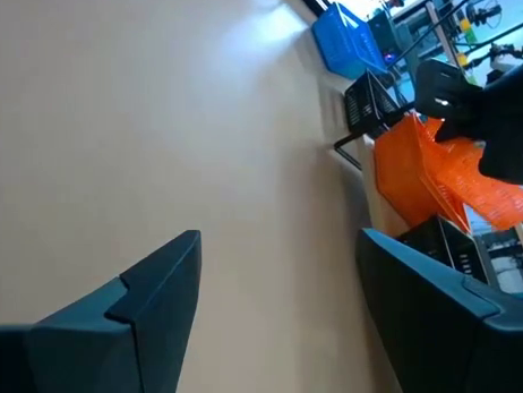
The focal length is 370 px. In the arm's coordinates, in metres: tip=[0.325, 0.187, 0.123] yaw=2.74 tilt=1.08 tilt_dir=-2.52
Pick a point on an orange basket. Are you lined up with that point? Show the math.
Orange basket: pixel (408, 154)
Spot straight below the gripper: (90, 313)
Offset right in the image ≈ 0.332 m
Offset up in the image ≈ 0.227 m
Image right, in the arm's axes = (cos(yaw), sin(yaw)) = (cos(2.74), sin(2.74)) = (-0.920, 0.391)
Image up, in the arm's axes = (-sin(yaw), cos(yaw)) = (-0.391, -0.920)
Move = offset right × image right + offset up × image up = 0.332 × (-0.920, 0.391) + 0.227 × (-0.391, -0.920) = (-0.394, -0.079) m
New position = tip + move = (0.325, 0.187) + (-0.394, -0.079) = (-0.069, 0.108) m
Distance to move = √((-0.394)² + (-0.079)²) = 0.402 m
Lined up (within 0.02 m)? 0.402 ≥ 0.02, so no
